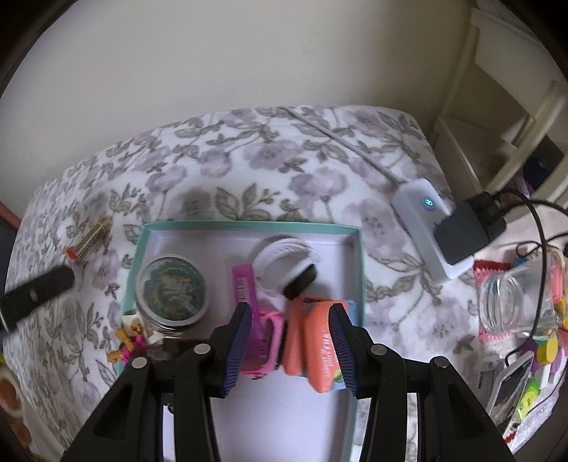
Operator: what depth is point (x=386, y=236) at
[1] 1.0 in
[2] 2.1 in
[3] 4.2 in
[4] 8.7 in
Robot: [4] 8.7 in
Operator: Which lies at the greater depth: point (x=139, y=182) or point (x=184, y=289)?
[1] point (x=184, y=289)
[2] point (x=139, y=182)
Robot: [2] point (x=139, y=182)
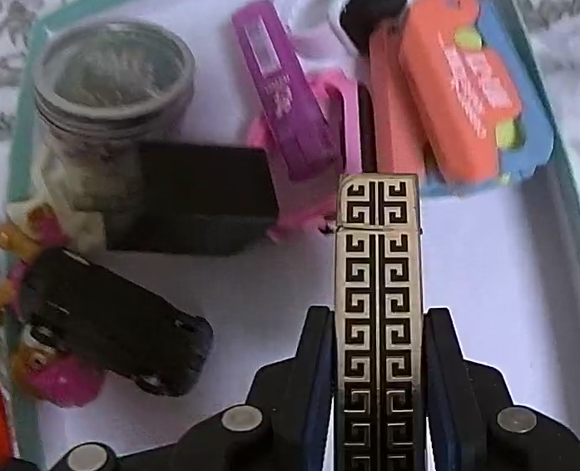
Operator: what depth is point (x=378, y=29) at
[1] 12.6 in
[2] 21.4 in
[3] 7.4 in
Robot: [3] 7.4 in
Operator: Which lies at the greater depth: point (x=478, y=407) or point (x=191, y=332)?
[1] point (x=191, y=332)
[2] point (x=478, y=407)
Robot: [1] point (x=191, y=332)
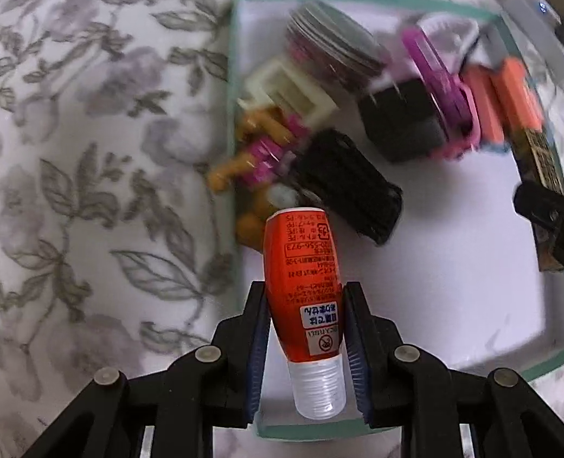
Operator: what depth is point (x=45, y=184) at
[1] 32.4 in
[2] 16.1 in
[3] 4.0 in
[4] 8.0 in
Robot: [4] 8.0 in
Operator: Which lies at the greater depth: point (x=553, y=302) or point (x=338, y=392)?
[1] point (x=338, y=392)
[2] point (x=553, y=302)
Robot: [2] point (x=553, y=302)
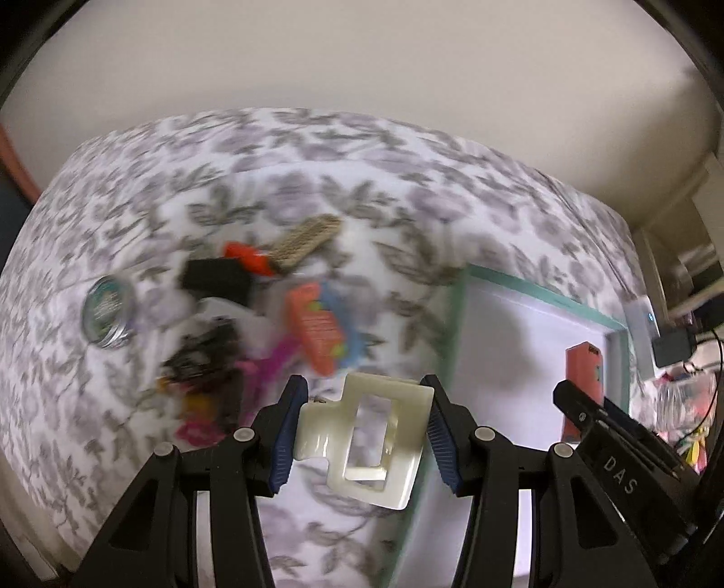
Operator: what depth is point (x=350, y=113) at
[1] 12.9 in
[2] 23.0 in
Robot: [1] 12.9 in
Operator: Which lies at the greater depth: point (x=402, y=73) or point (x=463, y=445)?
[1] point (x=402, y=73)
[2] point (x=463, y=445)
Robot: [1] point (x=402, y=73)
